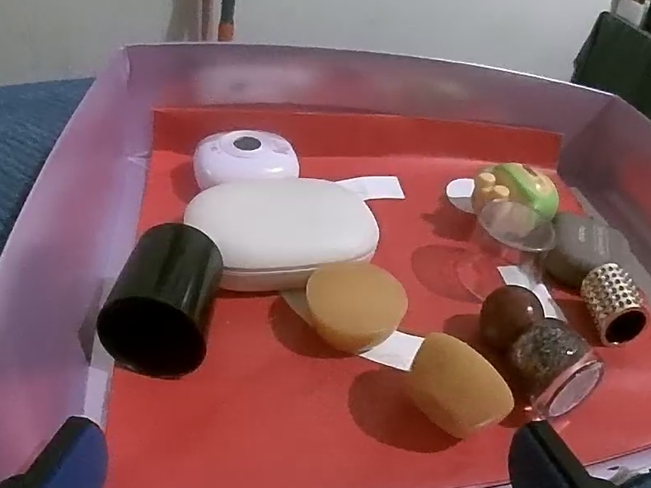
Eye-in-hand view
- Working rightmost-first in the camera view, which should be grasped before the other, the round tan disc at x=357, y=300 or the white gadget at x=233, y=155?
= the round tan disc
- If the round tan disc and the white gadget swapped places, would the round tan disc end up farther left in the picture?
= yes
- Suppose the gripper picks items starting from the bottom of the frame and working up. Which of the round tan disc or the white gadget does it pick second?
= the white gadget
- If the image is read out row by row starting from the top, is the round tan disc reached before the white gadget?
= no
